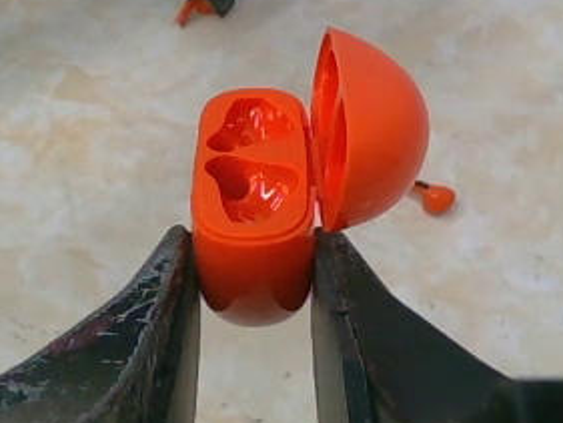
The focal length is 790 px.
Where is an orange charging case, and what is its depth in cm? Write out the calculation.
Location: (275, 165)
Edge pixels: (196, 267), (390, 59)
Size in the image = √((390 − 196)² + (267 − 59)²) = 284 px
True size ≈ 4.7 cm
Distance from the camera = focal length × true size ÷ size in the image = 790 × 4.7 ÷ 284 = 13.1 cm
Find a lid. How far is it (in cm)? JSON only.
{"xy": [369, 115], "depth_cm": 12.2}
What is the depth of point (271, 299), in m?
0.126
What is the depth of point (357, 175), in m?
0.118
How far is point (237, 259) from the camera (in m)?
0.121
